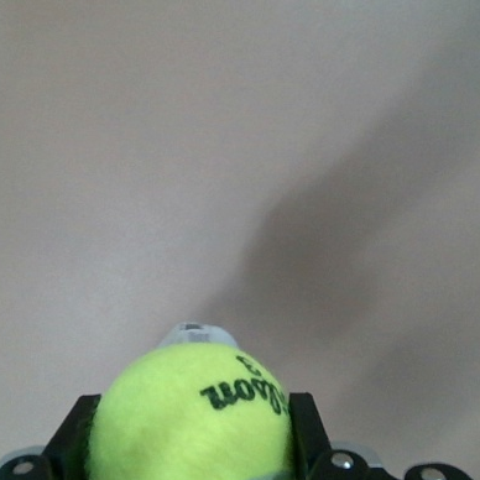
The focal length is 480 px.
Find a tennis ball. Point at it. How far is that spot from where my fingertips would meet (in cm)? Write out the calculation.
Where the fingertips would meet: at (195, 413), depth: about 16.4 cm
Tennis ball: at (192, 434), depth: about 12.1 cm
Ahead = object depth - fingertip depth = 12.1 - 16.4 = -4.3 cm
Right of the fingertips: about 0.2 cm
Down from the fingertips: about -1.0 cm
Straight-line distance = sqrt(ahead^2 + right^2 + down^2) = sqrt((-4.3)^2 + 0.2^2 + (-1.0)^2) = 4.4 cm
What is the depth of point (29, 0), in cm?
45.2
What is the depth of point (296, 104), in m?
0.439
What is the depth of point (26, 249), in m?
0.547
